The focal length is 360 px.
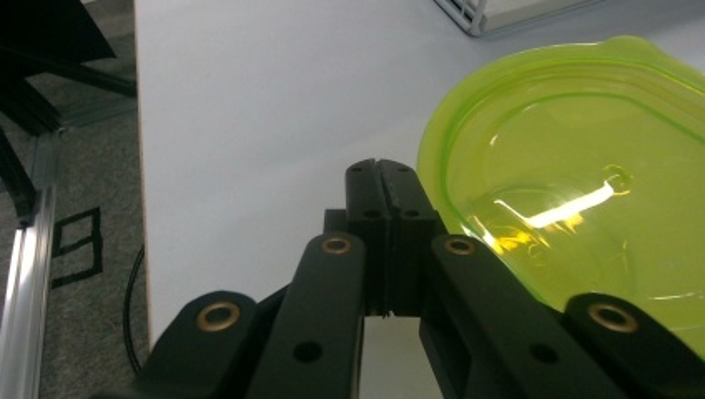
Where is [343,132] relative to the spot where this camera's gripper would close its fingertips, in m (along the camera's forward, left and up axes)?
(0.079, 0.015, 0.038)

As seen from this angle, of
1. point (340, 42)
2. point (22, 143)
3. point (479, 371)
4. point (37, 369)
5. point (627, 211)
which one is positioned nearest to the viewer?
point (479, 371)

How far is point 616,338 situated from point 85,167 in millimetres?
1323

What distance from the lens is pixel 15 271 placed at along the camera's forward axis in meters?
0.90

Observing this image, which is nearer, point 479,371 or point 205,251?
point 479,371

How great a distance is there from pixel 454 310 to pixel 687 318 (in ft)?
0.37

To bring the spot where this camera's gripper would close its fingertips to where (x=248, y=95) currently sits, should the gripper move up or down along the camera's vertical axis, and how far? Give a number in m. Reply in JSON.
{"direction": "up", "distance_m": 0.062}

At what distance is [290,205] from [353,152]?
42 millimetres

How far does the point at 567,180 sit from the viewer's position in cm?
16.5

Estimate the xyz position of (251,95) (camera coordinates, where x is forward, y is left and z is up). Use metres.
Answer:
(0.209, 0.058, 0.060)

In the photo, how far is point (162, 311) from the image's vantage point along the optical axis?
150mm

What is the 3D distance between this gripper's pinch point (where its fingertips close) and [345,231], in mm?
25

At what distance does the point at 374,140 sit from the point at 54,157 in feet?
4.26

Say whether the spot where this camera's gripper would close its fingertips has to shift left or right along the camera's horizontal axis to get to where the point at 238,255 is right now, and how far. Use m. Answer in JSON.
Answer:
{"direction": "left", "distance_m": 0.060}

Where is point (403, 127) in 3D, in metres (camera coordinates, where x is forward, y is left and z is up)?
(0.190, -0.027, 0.038)

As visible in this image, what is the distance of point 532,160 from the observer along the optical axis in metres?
0.17

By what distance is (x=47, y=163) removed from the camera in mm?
1075

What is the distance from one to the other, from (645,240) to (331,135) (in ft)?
0.48

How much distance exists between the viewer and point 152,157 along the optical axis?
0.19 meters

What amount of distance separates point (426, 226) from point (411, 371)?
7.2 cm

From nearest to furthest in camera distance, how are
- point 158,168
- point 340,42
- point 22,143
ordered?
point 158,168 < point 340,42 < point 22,143

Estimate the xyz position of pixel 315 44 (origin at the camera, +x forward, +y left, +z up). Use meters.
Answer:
(0.229, 0.024, 0.099)

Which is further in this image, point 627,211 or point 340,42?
point 340,42

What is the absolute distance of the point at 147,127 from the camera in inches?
7.93

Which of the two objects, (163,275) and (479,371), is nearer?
(479,371)

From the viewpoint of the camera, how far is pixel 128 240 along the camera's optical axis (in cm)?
93.7

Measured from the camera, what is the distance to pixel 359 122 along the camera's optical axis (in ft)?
0.63
